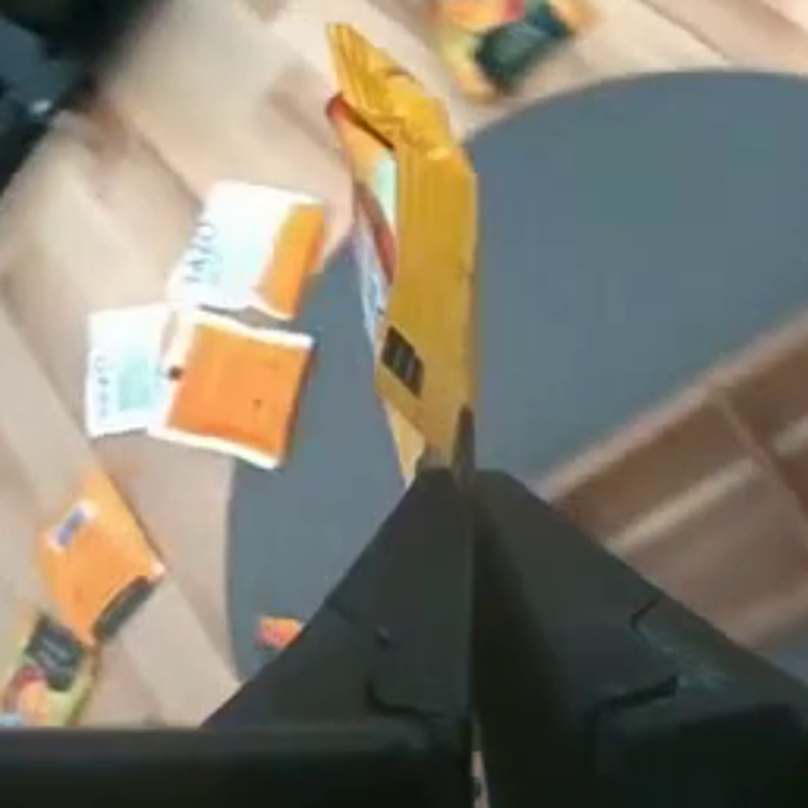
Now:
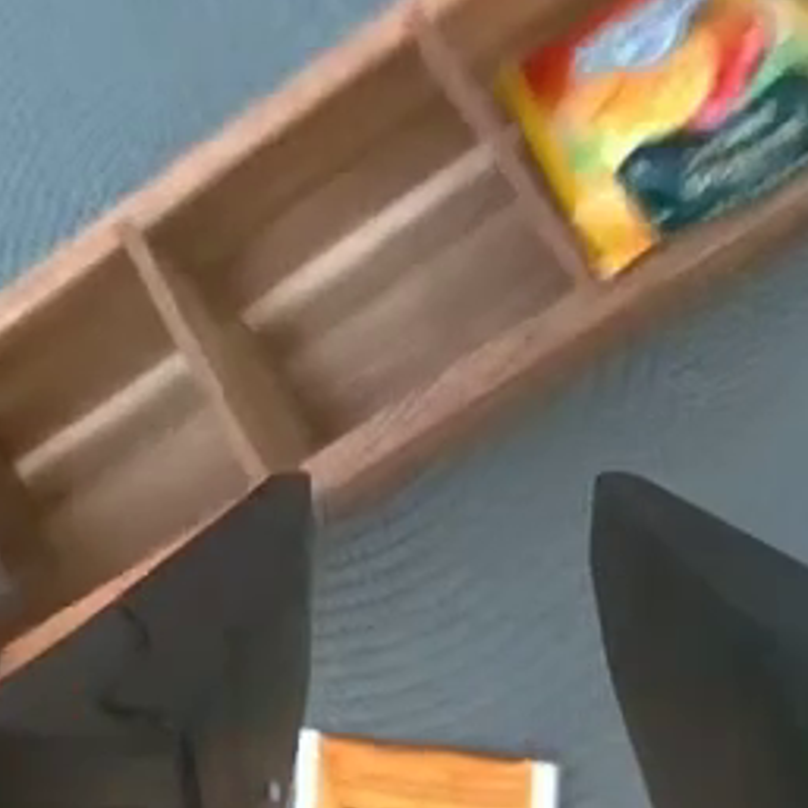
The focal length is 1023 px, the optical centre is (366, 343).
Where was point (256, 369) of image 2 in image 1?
hidden
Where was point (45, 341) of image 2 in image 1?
hidden
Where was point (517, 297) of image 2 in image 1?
[784, 557]
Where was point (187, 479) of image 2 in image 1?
hidden
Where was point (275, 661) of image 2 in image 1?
on the gripper
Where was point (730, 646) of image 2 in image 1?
on the gripper
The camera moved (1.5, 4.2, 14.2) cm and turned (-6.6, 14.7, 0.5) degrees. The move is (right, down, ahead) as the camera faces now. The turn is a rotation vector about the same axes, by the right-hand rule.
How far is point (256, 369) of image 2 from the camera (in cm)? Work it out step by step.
Match in image 1: hidden, so can't triangulate
Depth ≈ 24.4 cm
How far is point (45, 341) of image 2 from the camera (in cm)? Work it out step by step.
Match in image 1: hidden, so can't triangulate
Depth ≈ 24.4 cm
